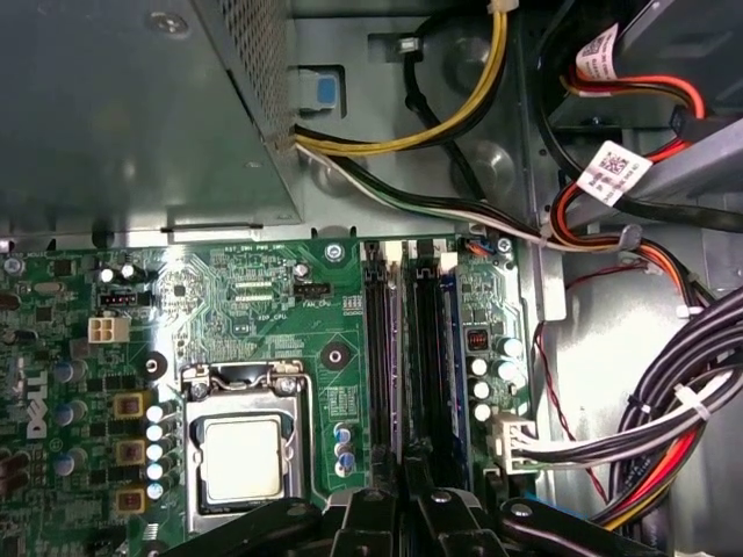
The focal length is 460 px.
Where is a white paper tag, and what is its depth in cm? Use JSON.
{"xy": [610, 172], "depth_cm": 12.8}
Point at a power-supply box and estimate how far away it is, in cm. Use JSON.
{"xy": [127, 117], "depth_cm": 9.7}
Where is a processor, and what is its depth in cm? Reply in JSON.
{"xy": [240, 458], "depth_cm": 18.1}
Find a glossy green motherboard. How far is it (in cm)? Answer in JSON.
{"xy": [268, 303], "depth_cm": 19.3}
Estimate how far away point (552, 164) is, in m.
0.21
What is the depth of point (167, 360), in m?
0.19
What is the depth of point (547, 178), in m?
0.21
